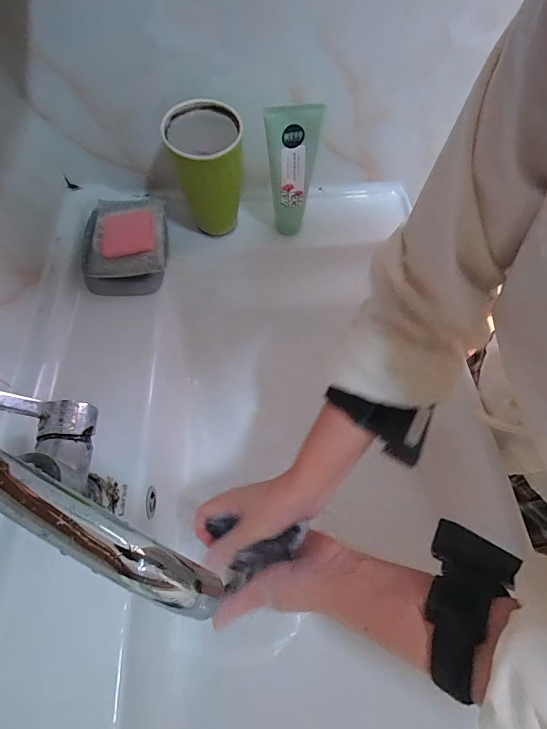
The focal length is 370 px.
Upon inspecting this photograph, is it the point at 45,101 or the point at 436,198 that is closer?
the point at 436,198

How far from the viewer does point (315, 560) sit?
301mm

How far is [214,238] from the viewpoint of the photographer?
1.554 feet

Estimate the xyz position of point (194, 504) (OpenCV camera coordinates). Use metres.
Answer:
(-0.100, 0.177, 0.468)

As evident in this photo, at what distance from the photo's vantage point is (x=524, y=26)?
0.177 metres

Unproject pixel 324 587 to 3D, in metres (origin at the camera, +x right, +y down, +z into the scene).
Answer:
(0.038, 0.167, 0.279)

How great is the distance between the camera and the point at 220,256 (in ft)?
1.529

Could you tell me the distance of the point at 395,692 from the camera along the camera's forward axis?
1.166ft

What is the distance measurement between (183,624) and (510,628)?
0.312 m

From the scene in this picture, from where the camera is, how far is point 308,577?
28.9cm

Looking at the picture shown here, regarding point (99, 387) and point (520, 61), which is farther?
point (99, 387)

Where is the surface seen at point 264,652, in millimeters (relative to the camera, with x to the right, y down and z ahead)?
(-9, 295, 380)

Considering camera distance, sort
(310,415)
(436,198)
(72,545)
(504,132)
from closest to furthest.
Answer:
(72,545)
(504,132)
(436,198)
(310,415)

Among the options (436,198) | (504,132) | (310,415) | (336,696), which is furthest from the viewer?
(310,415)

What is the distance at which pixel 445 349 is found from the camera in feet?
0.989

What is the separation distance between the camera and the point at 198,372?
1.642 ft

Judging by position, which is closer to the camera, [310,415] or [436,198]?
[436,198]

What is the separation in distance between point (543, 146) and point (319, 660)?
45.9cm

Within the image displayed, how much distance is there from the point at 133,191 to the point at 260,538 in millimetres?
450

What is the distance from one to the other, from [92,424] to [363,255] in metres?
0.384

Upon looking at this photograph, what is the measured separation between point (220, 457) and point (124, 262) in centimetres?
26.8

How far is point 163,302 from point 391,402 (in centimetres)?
29.8

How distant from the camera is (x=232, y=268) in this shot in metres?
0.473
